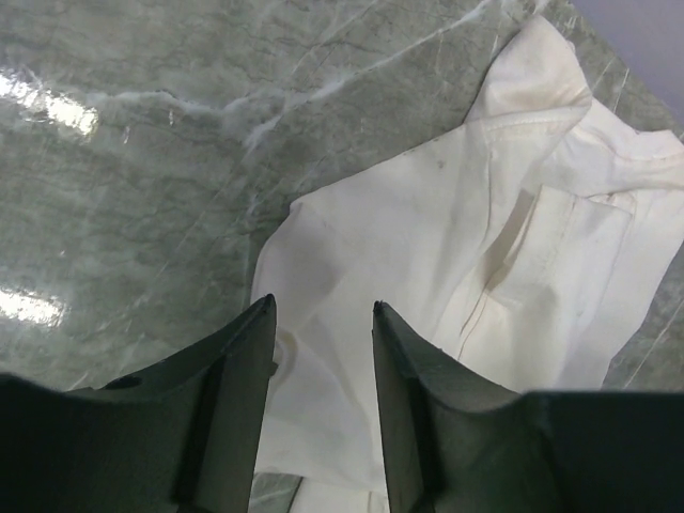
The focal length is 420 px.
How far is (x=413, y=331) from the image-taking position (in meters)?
0.113

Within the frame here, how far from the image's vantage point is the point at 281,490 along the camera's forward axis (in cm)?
24.7

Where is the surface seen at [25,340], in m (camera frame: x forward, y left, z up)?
(0.172, 0.131, -0.034)

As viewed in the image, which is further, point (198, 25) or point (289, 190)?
point (289, 190)

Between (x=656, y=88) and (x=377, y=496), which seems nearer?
(x=377, y=496)

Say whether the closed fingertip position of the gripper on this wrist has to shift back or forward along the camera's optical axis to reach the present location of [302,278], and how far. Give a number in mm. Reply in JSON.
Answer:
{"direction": "forward", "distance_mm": 69}

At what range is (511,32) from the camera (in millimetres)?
235

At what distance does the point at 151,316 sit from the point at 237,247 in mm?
50

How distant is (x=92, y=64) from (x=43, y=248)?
75 mm

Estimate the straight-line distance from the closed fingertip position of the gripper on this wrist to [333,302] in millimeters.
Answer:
81

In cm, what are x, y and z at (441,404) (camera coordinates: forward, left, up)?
(6.2, -1.5, -2.2)

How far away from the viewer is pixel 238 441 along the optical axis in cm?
9.6

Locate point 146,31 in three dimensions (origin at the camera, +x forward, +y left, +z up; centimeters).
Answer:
(16.3, 7.6, 9.0)

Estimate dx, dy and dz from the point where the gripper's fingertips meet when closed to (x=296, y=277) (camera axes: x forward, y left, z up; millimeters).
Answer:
(67, 17, 8)

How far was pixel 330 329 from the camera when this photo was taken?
23.4cm

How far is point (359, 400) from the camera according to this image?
0.790 ft

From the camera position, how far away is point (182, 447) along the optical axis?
0.063 meters

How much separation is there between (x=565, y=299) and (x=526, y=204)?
0.190 feet

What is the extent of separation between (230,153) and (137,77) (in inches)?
1.81

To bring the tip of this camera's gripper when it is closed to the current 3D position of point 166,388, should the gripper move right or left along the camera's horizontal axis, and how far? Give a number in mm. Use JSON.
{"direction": "left", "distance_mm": 24}

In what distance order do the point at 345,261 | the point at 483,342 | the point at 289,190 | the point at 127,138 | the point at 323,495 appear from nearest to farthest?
the point at 127,138
the point at 289,190
the point at 345,261
the point at 323,495
the point at 483,342

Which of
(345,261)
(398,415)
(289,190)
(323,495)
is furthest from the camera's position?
(323,495)

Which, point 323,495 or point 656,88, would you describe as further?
point 656,88

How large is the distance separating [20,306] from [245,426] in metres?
0.128

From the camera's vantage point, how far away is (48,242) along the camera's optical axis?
0.167 metres

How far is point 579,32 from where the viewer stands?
0.839ft

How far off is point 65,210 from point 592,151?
30.4cm
